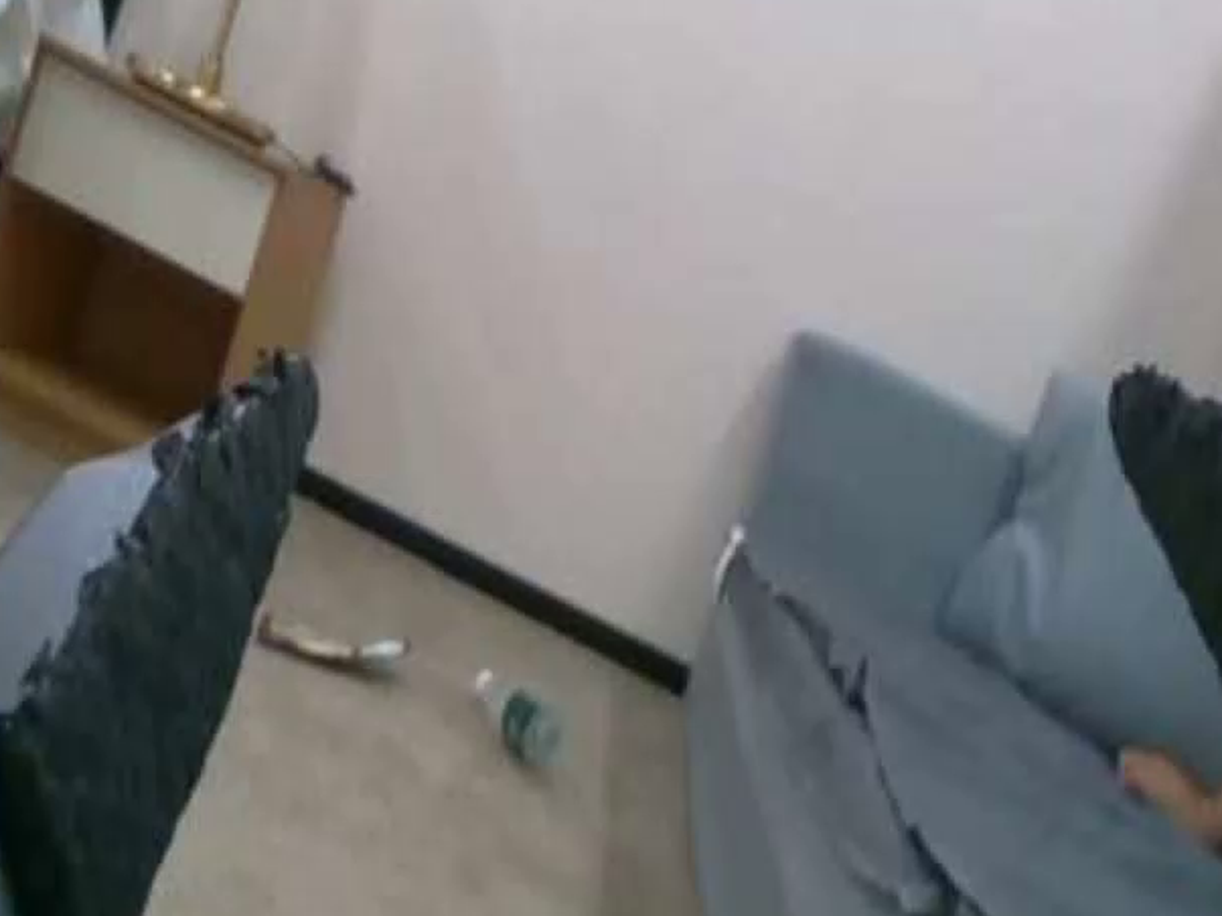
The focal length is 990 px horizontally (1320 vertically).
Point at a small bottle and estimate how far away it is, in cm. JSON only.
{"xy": [527, 724], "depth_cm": 134.6}
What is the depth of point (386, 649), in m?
1.36
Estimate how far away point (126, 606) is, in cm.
7.6
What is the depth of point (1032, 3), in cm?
188.4
